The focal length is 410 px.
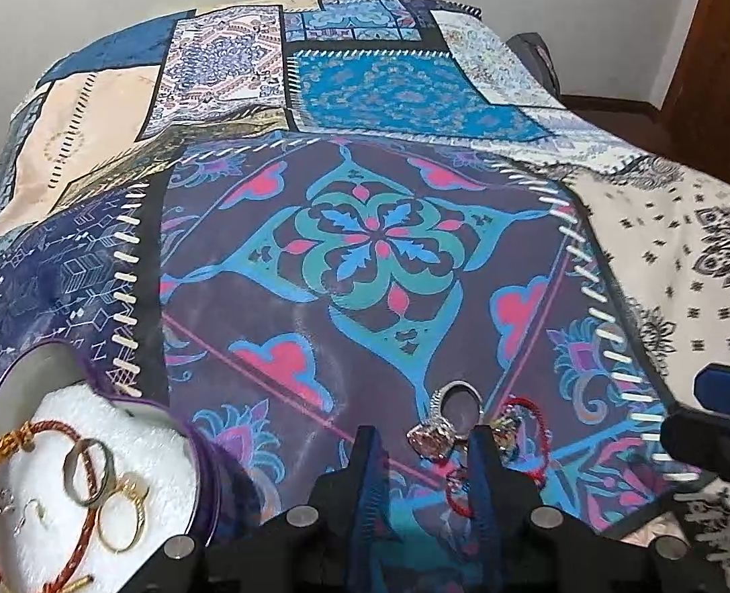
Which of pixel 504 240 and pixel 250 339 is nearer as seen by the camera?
pixel 250 339

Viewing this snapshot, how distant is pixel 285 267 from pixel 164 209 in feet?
0.244

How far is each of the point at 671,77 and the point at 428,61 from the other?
6.012 ft

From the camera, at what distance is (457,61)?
504 mm

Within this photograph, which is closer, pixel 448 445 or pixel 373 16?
pixel 448 445

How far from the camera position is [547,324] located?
0.155 meters

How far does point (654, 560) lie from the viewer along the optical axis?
0.165 feet

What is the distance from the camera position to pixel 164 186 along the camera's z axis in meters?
0.188

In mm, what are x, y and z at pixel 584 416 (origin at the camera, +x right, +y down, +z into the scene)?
(86, 47, 142)

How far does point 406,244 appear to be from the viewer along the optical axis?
0.164 metres

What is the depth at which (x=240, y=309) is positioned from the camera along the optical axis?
15.2 centimetres

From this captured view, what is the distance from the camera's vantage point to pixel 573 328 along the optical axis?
0.157m

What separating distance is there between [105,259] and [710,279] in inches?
11.70

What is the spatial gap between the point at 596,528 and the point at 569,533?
6.8 cm

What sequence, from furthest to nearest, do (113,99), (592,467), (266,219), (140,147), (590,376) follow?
(113,99) → (140,147) → (266,219) → (590,376) → (592,467)

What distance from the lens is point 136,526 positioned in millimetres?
90

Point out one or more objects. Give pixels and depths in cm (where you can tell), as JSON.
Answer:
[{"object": "silver ring", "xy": [456, 403]}, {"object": "braided bracelet", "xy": [36, 461]}, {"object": "bed", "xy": [728, 239], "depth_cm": 15.8}, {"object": "round jewelry box", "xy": [204, 494], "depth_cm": 9.1}, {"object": "red cord bracelet", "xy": [523, 424]}]

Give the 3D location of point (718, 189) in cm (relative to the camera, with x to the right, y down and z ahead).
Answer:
(23.5, -8.2, 19.7)
